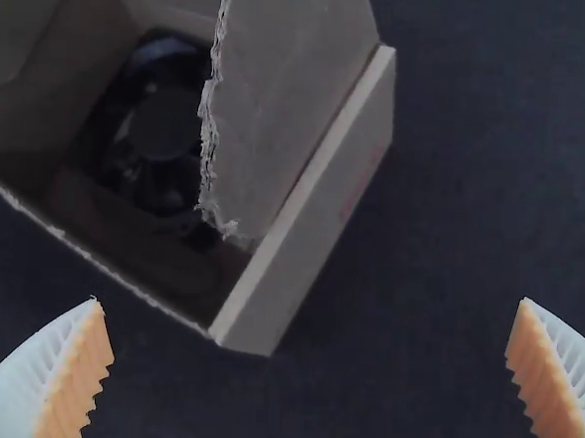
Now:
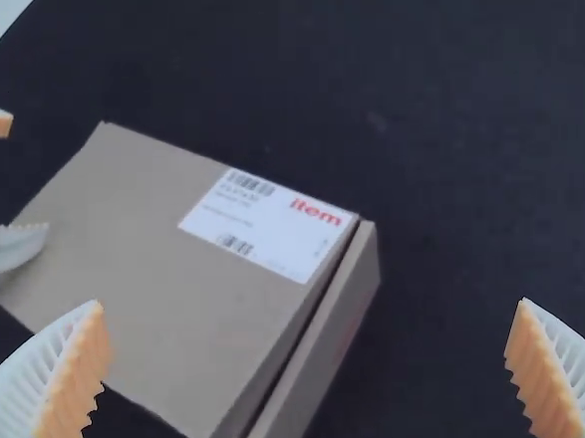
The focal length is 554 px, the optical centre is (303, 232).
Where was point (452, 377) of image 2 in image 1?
[477, 253]
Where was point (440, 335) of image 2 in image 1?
[462, 203]
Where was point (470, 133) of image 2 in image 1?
out of view
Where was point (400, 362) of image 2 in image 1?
[415, 232]
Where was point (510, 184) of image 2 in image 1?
[532, 49]
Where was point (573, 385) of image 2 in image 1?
on the gripper
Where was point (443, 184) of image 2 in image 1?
[460, 42]
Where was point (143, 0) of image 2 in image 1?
out of view
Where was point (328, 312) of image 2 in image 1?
[340, 148]
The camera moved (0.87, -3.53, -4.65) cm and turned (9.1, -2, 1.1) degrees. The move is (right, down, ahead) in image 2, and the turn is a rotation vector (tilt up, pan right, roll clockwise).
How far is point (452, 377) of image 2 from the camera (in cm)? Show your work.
Match in image 1: (477, 253)
Lens distortion: too large to triangulate
Depth ≈ 30.2 cm
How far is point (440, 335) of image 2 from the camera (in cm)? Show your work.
Match in image 1: (462, 203)
Lens distortion: too large to triangulate
Depth ≈ 31.4 cm
